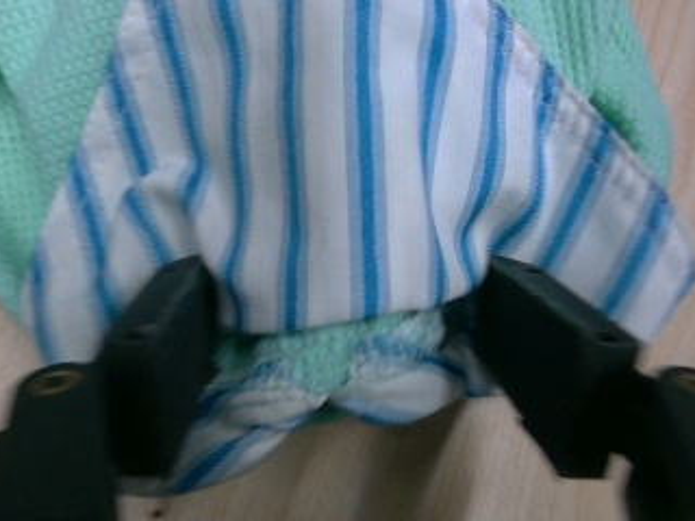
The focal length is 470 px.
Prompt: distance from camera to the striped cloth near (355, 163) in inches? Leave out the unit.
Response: 3

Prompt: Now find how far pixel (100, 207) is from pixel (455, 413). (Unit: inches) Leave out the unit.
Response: 3

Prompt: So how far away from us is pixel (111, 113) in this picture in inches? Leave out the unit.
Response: 3

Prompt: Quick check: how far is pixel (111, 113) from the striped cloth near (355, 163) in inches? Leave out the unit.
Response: 2

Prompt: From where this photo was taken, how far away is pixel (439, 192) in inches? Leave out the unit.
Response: 3

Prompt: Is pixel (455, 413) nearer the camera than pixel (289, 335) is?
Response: no

